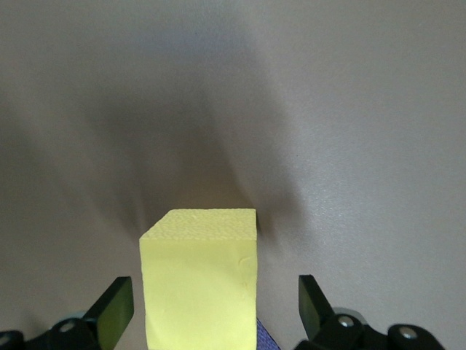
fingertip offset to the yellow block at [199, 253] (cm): 1 to the left, 3 up, 3 back
